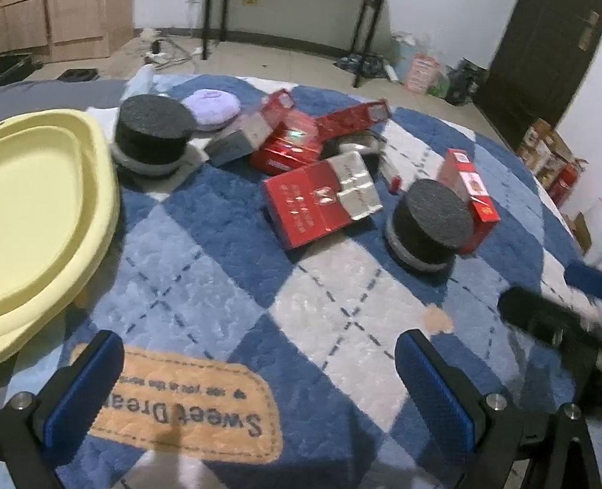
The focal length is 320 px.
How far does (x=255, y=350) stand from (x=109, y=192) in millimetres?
160

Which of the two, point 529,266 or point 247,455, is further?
point 529,266

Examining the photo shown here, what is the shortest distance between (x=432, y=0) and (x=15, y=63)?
251.4 cm

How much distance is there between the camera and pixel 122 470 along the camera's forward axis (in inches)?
5.38

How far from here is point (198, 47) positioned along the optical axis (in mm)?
1583

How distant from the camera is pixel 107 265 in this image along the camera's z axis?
8.32 inches

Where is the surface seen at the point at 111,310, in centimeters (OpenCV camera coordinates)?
(-13.1, 4.7, 19.4)

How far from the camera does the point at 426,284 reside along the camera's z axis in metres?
0.267

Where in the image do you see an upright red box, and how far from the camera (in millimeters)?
(468, 191), 275 millimeters

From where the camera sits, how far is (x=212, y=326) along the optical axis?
21.1cm

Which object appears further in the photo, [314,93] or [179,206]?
[314,93]

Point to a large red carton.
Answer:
(322, 200)

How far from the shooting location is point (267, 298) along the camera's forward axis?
23.2cm

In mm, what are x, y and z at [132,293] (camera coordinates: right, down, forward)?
(-120, 36, 207)

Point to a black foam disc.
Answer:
(155, 135)

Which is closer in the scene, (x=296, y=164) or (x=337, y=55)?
(x=296, y=164)

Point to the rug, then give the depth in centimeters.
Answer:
[209, 262], 23.9 centimeters

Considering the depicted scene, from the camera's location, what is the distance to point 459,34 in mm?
1662

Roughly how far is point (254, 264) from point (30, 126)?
295mm

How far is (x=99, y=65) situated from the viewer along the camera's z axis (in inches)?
50.88

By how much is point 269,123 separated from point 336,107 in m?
0.165
